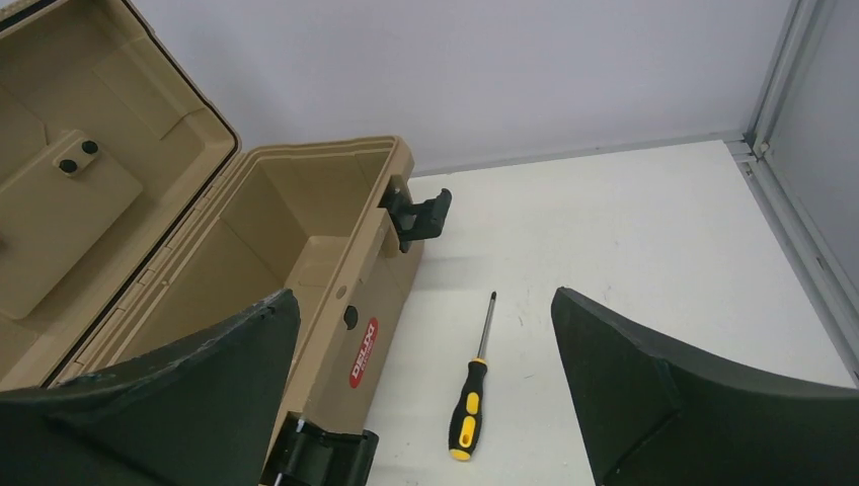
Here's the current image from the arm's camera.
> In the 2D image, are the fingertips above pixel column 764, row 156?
no
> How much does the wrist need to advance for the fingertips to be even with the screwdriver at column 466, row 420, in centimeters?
5.5 cm
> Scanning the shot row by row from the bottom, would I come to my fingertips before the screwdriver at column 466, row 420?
no
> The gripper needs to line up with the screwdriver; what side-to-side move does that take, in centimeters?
right by 3.5 cm
